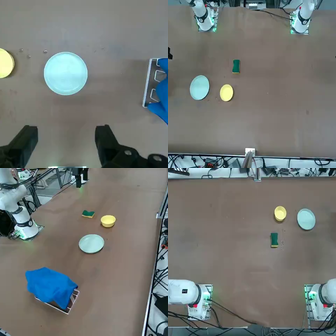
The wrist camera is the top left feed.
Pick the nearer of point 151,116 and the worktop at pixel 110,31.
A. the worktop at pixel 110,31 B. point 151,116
A.
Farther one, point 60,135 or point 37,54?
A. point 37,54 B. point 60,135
B.
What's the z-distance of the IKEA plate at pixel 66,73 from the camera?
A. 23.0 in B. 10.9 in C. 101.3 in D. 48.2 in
A.
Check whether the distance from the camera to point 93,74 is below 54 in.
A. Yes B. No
A.
